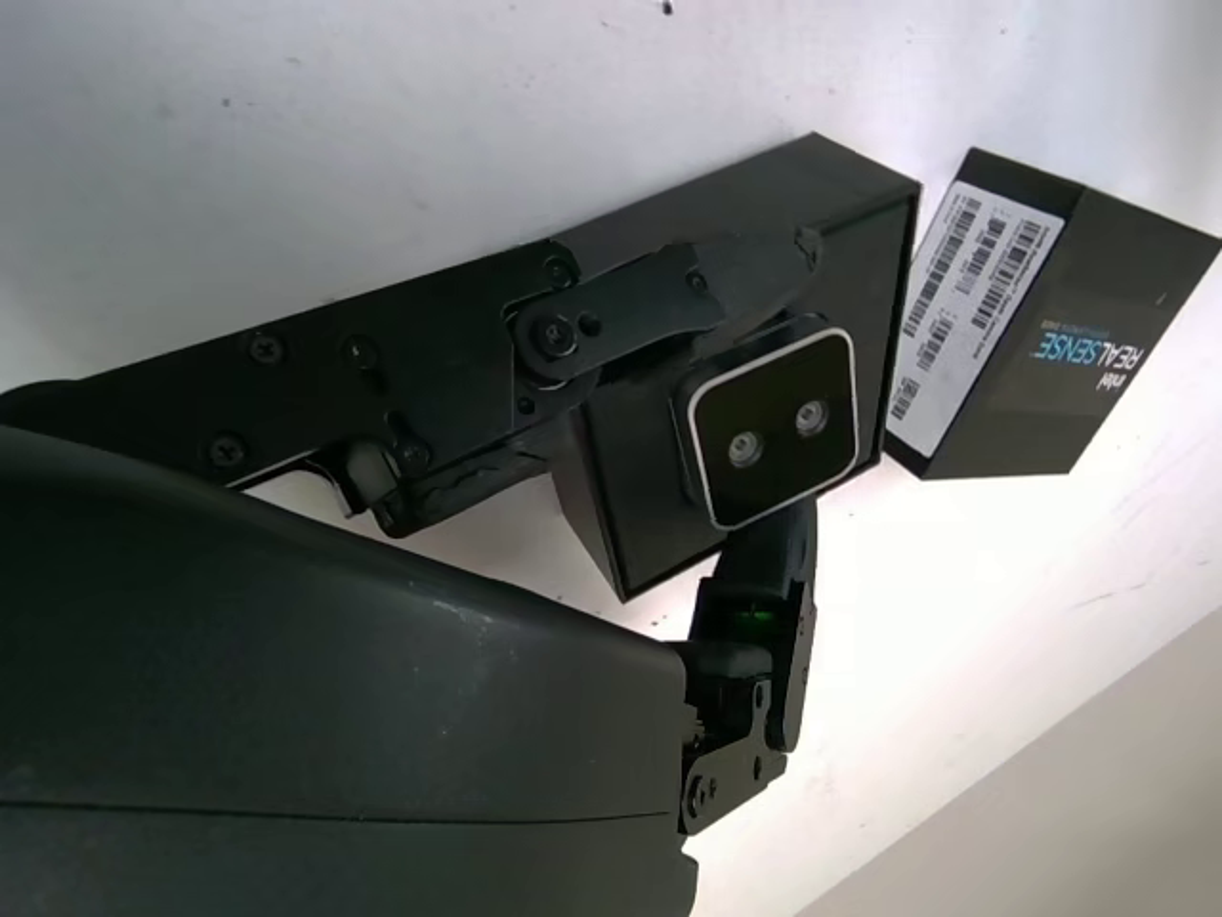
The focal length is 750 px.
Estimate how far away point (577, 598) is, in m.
0.239
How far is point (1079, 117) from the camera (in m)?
0.230
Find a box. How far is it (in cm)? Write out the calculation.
Pixel: (1051, 285)
Edges: (976, 476), (1093, 190)
Span in pixels = sqrt((1093 - 976)**2 + (476 - 190)**2) = 309 px
Real span ~ 9.1 cm
Distance = focal length * real span / span in pixels = 750 * 9.1 / 309 = 22.1 cm
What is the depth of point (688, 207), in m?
0.163
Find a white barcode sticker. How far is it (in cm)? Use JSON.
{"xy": [986, 247], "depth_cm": 20.9}
